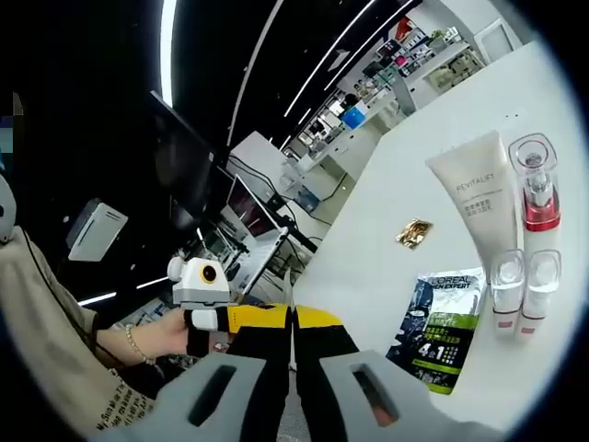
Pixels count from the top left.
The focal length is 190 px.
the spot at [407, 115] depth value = 1.537m
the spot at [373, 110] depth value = 2.250m
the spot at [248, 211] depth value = 0.746m
